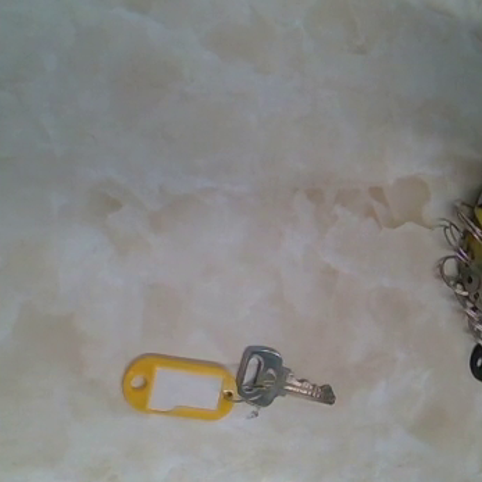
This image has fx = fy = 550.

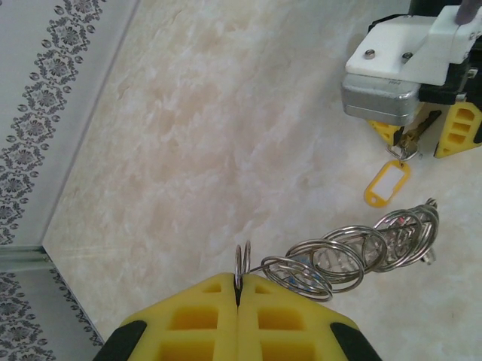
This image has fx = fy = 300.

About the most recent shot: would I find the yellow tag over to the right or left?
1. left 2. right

2

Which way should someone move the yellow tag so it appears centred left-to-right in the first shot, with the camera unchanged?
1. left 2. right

2

